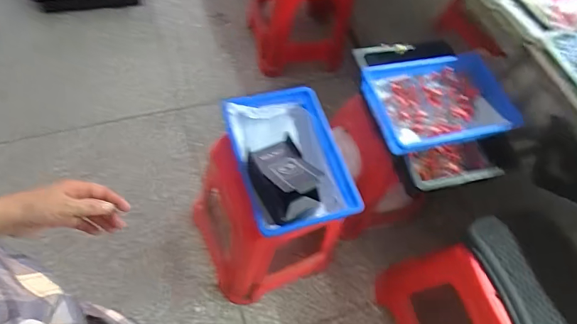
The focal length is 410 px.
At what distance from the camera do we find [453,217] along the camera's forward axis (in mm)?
1359

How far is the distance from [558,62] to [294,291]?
3.126 feet

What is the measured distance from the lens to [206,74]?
170.7 cm

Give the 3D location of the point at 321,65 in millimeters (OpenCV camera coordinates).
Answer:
(131, -386, 1645)

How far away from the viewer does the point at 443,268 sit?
1.079m

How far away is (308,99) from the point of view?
42.61 inches

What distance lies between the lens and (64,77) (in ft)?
5.294

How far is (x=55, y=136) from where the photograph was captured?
147.5cm

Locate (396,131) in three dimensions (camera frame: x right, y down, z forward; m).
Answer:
(0.255, -0.072, 0.980)

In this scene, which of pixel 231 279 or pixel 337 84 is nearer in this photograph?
pixel 231 279

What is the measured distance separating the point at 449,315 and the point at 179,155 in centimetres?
101.7

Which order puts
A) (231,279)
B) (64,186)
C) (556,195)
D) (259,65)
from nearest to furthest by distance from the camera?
(64,186), (231,279), (556,195), (259,65)

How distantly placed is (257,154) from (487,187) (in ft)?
3.408

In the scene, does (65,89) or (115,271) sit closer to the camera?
(115,271)

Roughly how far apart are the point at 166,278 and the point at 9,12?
4.197ft

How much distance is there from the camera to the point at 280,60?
68.00 inches

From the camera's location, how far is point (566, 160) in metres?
1.386

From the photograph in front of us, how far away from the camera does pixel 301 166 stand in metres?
0.882

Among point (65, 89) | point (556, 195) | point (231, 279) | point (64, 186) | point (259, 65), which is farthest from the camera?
point (259, 65)

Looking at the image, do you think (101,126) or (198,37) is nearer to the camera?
(101,126)

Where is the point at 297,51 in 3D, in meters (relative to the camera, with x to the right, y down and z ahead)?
(0.035, -0.442, 1.652)

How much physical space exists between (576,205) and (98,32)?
6.389 ft

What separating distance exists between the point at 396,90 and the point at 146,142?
2.964ft
